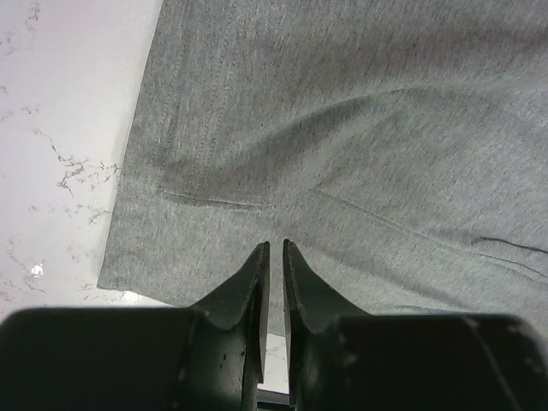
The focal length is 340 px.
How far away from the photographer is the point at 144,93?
0.17m

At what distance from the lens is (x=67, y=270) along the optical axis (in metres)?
0.25

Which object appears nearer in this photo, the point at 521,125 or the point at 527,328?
the point at 527,328

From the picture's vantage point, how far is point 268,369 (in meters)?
0.34

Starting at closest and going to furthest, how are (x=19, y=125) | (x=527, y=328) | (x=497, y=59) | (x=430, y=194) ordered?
(x=527, y=328) → (x=497, y=59) → (x=19, y=125) → (x=430, y=194)

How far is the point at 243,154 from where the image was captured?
0.612ft

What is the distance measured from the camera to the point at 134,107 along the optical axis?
177mm

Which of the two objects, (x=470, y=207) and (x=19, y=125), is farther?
(x=470, y=207)

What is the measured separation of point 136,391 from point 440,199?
0.22m

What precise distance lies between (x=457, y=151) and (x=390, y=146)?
0.04 m

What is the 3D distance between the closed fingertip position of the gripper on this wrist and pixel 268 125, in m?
0.07

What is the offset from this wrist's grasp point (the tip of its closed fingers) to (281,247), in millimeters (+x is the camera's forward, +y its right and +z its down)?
(90, 4, 10)

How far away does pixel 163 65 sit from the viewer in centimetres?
16.3

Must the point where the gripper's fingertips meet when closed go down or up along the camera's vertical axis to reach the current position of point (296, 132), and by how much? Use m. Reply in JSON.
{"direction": "up", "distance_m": 0.059}

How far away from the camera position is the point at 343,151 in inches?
7.61

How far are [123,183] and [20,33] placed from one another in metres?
0.09

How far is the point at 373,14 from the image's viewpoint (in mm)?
152

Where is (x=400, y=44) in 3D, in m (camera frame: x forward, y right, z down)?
(0.155, 0.057, -0.075)

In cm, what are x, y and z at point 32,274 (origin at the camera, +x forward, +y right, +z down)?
(24.8, -18.4, 5.1)

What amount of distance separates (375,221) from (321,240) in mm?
39

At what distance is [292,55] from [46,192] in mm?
170

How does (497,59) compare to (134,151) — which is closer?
(497,59)

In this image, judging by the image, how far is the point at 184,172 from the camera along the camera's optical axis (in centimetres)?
18.9

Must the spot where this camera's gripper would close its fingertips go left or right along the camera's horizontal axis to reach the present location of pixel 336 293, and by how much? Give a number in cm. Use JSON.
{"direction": "right", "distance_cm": 1.7}

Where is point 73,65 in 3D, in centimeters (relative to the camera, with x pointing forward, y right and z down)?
(16.3, -10.1, -7.0)

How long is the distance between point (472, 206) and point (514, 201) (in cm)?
2.8

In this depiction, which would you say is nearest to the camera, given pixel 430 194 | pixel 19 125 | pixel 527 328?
pixel 527 328
